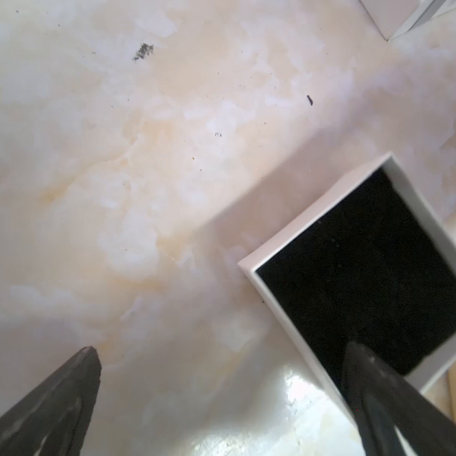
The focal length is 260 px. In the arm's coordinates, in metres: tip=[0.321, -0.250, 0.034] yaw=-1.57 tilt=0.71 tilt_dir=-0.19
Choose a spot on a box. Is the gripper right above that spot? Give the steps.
Box: pixel (364, 273)
Spot straight below the gripper: (211, 346)
Offset right in the image: about 0.060 m
Offset up in the image: about 0.030 m
Image right, in the arm's axes = (cos(yaw), sin(yaw)) = (cos(-1.57), sin(-1.57)) = (0.001, -1.000)
Image up, in the arm's axes = (-sin(yaw), cos(yaw)) = (1.000, 0.001)
Move = offset right * image right + offset up * image up = 0.060 * (0.001, -1.000) + 0.030 * (1.000, 0.001) = (0.030, -0.060) m
Goal = tip + move = (0.321, -0.250) + (0.030, -0.060) = (0.351, -0.310) m
Distance to move = sqrt(0.030^2 + (-0.060)^2) = 0.067 m
Lined up (within 0.02 m)? 0.067 >= 0.02, so no
